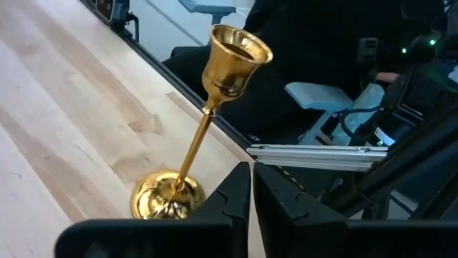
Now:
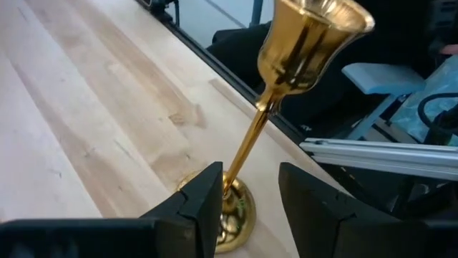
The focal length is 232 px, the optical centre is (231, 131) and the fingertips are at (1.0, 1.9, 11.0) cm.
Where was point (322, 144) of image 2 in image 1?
[264, 148]
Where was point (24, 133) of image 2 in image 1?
out of view
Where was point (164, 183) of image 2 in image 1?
[124, 182]
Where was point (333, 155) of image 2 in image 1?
[273, 157]
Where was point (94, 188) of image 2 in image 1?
[55, 187]
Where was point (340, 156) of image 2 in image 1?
[278, 158]
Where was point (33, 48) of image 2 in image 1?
out of view
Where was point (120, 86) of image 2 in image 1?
[80, 95]
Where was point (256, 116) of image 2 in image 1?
[203, 119]
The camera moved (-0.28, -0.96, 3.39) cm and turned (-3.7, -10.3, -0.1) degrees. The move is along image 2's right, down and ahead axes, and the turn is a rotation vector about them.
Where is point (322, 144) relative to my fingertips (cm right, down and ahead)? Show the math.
Same point in image 1: (264, 148)
Lens distortion: small
Without the rotation = (264, 148) rotated by (3.7, 10.3, 0.1) degrees = (308, 133)
Shift in x = 308 - 322 = -14 px
Pixels from centre = 308 - 231 = 77 px
Depth = (focal length * move right - pixels from centre * move ahead) / shift = (232 * (-0.28) - 77 * 3.39) / (-14) = (-64.96 - 261.03) / (-14) = -325.99 / (-14) = 23.3 cm
Right of the camera = (x - centre x) * depth / focal length = (322 - 231) * 23.3 / 232 = 9.1 cm
Down from the camera = (y - centre y) * depth / focal length = (144 - 131) * 23.3 / 232 = 1.3 cm
From the fingertips = (right, down, depth) - fingertips = (9.1, 1.3, 23.3) - (1.0, 1.9, 11.0) = (8.1, -0.6, 12.3) cm
Is that point where the fingertips would close? no
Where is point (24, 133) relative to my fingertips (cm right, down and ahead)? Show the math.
Same point in image 1: out of view, so can't triangulate
Estimated depth ~ 17.1 cm
Right of the camera ~ -15.4 cm
Down from the camera ~ 0.2 cm
From the fingertips = (right, down, depth) - fingertips = (-15.4, 0.2, 17.1) - (1.0, 1.9, 11.0) = (-16.4, -1.7, 6.1) cm
Is that point where the fingertips would close? no
